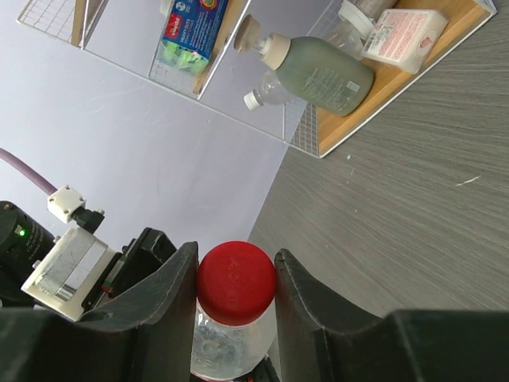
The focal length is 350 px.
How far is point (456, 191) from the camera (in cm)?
35.4
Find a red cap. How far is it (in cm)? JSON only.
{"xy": [237, 281], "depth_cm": 12.7}
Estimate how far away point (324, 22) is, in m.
0.580
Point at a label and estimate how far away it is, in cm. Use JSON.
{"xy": [194, 21], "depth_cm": 43.4}
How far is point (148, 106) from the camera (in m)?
0.700
